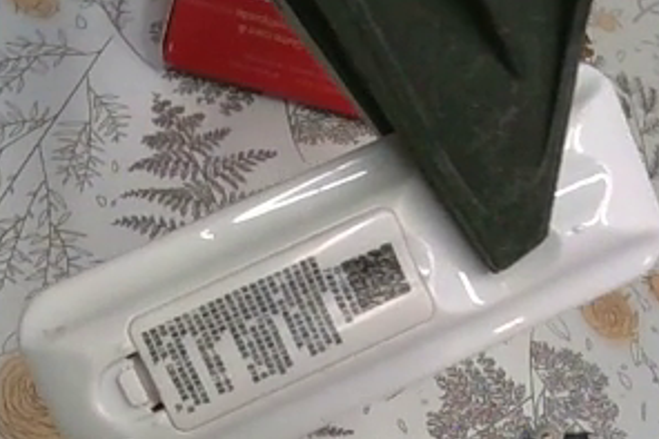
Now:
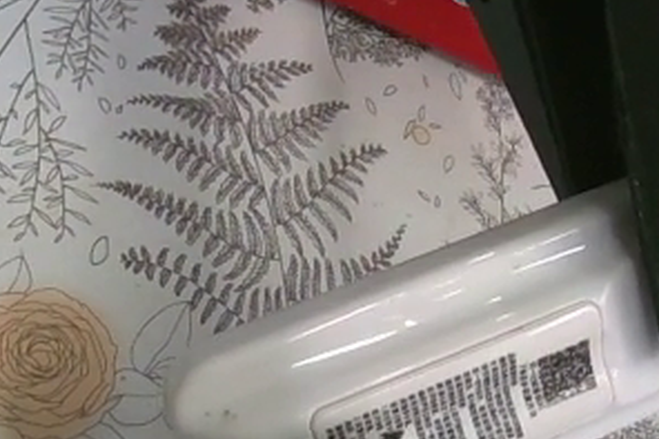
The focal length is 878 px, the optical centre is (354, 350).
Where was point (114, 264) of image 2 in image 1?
hidden
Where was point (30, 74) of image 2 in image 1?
[42, 183]
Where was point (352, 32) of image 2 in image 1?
[313, 121]
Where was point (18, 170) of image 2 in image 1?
[34, 255]
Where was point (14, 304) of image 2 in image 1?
hidden
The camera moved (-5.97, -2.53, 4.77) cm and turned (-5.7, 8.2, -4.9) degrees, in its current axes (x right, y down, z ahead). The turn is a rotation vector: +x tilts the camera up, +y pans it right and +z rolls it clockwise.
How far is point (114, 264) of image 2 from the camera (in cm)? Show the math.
Match in image 1: hidden, so can't triangulate
Estimated depth ≈ 24.0 cm
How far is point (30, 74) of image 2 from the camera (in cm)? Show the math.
Match in image 1: (42, 183)
Lens distortion: small
Corrected for the turn = (42, 183) rotated by (5.7, -8.2, 4.9) degrees = (-98, 42)
Disparity in x = -98 - 30 = -128 px
Pixels from centre = -98 - 354 = -452 px
Depth = (focal length × move right - pixels from centre × move ahead) / disparity = (878 × (-5.97) - (-452) × 4.77) / (-128) = (-5241.66 - (-2156.04)) / (-128) = -3085.62 / (-128) = 24.1 cm
